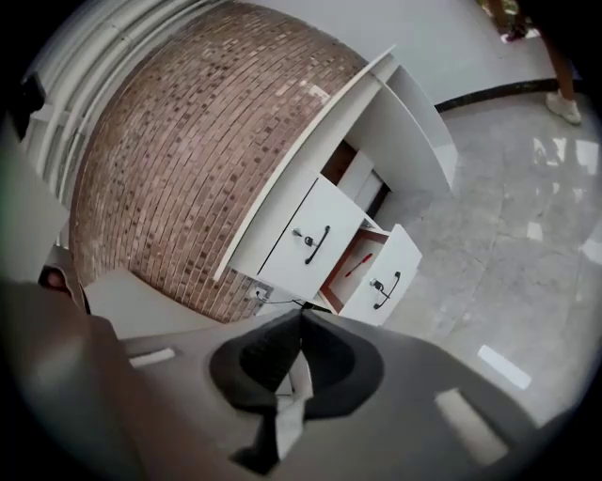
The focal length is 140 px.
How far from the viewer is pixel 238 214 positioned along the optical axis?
0.85 m

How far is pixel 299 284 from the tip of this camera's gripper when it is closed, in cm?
29.1

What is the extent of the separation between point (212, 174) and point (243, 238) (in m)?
0.71

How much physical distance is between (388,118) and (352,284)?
767 millimetres

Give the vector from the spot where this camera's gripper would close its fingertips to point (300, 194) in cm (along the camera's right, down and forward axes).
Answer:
(0.3, -16.4, 23.8)

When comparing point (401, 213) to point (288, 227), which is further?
point (401, 213)

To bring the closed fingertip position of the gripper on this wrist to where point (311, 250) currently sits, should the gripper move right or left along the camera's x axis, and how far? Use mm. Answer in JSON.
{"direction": "right", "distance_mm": 32}

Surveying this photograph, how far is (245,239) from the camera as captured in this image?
33.1cm

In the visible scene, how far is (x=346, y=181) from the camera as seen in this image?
0.83m

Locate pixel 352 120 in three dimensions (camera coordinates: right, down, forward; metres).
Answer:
(0.156, -0.371, 0.353)

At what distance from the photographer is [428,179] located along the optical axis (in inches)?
25.04

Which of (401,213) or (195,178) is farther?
(401,213)

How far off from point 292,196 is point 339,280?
42.4cm

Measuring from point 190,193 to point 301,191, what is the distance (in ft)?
2.68

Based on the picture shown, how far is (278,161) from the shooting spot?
2.733 feet

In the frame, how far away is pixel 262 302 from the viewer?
3.419 ft

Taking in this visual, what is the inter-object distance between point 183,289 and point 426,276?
1520mm

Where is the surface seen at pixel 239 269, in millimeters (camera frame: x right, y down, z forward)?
(-162, 78, 344)

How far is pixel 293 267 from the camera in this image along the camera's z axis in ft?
1.22

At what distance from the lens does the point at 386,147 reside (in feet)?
2.15

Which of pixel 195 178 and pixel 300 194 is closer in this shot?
pixel 300 194

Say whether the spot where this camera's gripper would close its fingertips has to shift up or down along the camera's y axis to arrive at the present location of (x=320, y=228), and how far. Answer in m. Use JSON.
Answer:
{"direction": "up", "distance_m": 0.080}

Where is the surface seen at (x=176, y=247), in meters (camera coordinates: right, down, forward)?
(-0.857, 0.057, 0.778)

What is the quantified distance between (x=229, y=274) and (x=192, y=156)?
826mm

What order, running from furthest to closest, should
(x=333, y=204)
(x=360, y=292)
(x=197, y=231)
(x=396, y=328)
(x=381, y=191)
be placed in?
(x=381, y=191) > (x=197, y=231) > (x=396, y=328) > (x=333, y=204) > (x=360, y=292)

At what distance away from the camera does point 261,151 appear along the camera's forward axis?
79.0 centimetres

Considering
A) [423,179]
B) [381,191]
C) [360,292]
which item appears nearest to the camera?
[360,292]
